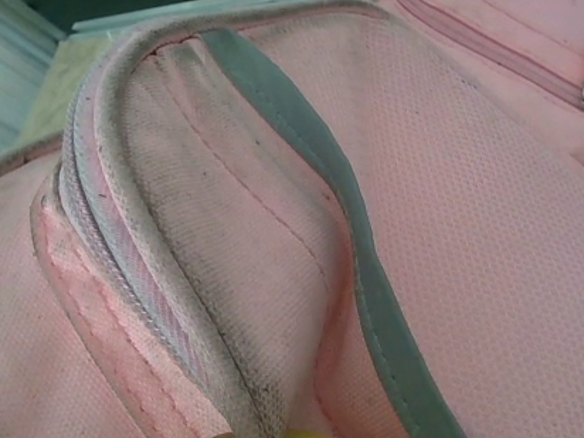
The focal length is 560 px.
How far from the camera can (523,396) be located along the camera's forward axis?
13.9cm

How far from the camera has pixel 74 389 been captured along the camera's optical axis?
91 millimetres

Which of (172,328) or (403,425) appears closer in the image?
(172,328)

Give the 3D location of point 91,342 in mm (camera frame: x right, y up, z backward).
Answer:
(-35, -21, -93)

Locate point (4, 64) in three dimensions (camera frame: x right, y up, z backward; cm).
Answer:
(-34.3, 18.4, -66.0)

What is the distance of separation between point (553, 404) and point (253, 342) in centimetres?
9.5

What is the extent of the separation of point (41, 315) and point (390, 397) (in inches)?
2.80

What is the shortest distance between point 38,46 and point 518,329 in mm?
702

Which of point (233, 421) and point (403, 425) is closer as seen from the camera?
point (233, 421)

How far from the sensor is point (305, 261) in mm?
103

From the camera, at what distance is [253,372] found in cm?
8.0

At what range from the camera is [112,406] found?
8.9 cm

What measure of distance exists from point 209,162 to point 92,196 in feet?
0.081

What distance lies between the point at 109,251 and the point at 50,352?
26mm

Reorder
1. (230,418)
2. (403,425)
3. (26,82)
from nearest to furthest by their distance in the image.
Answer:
(230,418)
(403,425)
(26,82)

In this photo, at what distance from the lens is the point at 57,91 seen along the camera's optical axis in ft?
2.202

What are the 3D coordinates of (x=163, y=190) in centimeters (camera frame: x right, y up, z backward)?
(-2.1, 0.5, -9.1)

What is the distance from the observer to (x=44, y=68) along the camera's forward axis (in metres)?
0.704

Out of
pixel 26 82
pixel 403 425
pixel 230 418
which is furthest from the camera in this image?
pixel 26 82

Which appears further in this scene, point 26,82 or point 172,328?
point 26,82

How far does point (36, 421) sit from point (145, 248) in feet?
0.122

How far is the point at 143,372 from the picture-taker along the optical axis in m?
0.088

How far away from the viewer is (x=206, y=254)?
0.290ft
